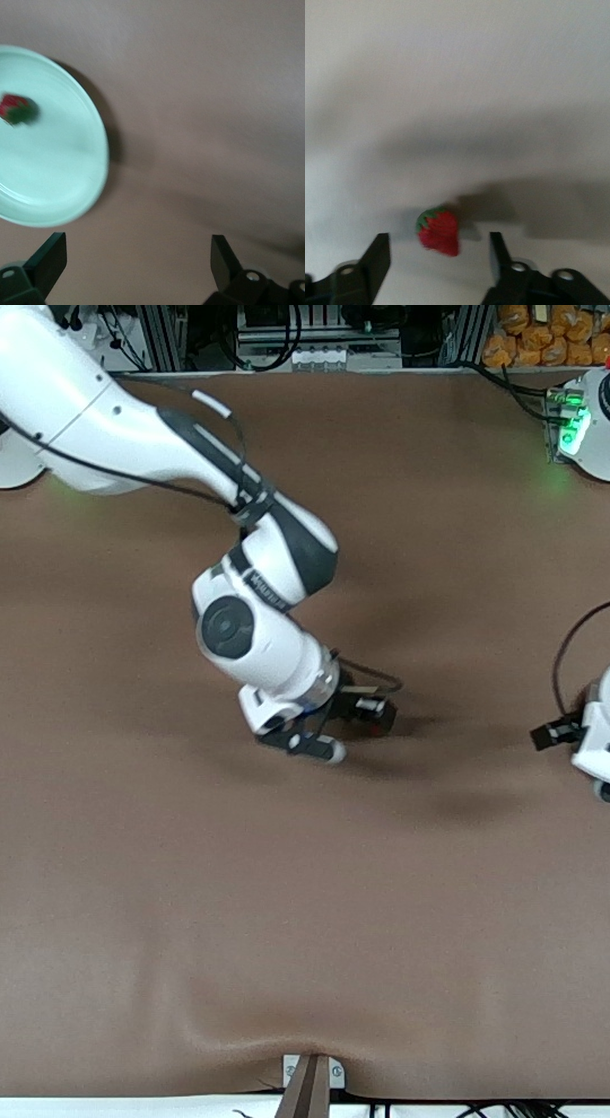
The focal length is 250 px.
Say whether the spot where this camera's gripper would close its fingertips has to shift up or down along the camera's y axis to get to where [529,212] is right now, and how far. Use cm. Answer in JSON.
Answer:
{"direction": "up", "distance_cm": 2.0}

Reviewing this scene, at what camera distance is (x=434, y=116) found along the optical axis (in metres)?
0.18

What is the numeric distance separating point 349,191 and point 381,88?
0.11m

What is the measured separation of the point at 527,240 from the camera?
0.564 feet

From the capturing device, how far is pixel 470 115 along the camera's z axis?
0.17 m

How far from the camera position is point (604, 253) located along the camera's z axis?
15.2 centimetres

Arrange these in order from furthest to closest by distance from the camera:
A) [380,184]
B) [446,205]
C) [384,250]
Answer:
[380,184], [446,205], [384,250]

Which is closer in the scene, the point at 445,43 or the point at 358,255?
the point at 445,43

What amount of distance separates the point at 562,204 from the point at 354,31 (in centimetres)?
19.4

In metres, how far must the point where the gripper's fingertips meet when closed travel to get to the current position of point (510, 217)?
0.05

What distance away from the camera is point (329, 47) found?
0.20m

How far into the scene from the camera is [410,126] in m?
0.19

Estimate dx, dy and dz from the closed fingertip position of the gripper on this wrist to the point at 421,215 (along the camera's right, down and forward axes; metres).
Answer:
(-0.016, -0.011, 0.027)

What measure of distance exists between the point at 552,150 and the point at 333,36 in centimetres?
18.8

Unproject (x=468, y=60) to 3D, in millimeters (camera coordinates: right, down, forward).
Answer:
(7, -58, 155)

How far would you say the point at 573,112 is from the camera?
137mm

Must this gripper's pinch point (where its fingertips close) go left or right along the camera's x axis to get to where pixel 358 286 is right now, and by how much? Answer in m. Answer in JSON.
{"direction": "left", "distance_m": 0.028}

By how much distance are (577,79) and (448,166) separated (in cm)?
10.1

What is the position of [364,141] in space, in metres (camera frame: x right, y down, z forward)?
(-0.081, -0.010, 0.214)

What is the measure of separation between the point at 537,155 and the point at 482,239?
0.265ft

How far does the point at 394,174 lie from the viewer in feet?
0.69

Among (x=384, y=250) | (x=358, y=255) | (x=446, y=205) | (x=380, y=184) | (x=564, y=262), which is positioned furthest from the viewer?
(x=358, y=255)

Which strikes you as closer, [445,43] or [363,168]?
[445,43]

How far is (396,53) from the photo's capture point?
0.18 m

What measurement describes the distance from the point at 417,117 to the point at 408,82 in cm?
2.6

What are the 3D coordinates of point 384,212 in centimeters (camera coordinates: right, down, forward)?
(-6.9, 5.6, 22.9)

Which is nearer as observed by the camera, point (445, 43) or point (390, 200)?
point (445, 43)
